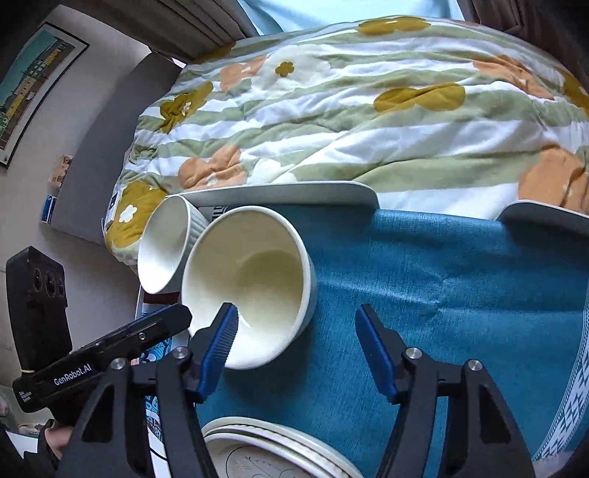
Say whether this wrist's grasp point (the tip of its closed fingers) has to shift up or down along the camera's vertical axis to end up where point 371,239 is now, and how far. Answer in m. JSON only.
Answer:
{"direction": "up", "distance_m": 0.045}

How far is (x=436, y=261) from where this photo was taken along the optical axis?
0.14 meters

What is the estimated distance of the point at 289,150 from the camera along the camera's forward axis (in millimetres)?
495

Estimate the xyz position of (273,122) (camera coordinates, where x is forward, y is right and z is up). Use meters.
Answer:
(0.542, -0.059, 0.348)

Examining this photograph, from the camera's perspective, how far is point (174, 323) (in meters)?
0.13

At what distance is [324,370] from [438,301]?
0.10 meters

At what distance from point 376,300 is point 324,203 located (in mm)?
89

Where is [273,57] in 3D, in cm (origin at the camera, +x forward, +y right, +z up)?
(57.0, -7.5, 67.5)

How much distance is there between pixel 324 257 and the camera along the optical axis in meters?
0.18

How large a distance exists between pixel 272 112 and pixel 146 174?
509 mm

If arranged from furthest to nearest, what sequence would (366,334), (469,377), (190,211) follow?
(190,211), (366,334), (469,377)

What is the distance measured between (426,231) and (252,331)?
162 mm

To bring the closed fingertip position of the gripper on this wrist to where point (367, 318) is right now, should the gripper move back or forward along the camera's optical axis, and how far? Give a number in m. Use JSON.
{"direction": "back", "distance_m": 0.030}

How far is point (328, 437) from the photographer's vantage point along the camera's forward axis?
0.14m

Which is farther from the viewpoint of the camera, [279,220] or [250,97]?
[250,97]

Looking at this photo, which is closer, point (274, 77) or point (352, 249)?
point (352, 249)

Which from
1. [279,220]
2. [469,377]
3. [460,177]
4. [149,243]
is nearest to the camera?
[469,377]

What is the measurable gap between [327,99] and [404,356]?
573mm

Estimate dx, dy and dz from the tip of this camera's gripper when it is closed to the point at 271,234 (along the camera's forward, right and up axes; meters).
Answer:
(0.034, -0.019, 0.048)

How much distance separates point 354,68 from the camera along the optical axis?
1.492 feet

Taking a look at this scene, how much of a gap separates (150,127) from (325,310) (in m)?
0.96

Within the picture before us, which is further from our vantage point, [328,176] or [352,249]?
[328,176]

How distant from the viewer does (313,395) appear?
0.16 meters

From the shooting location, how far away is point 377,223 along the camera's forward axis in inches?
6.41

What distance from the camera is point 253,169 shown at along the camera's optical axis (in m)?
0.53

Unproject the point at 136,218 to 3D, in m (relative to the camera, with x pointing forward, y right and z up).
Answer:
(0.577, -0.499, 0.101)

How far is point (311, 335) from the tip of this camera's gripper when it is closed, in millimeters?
55
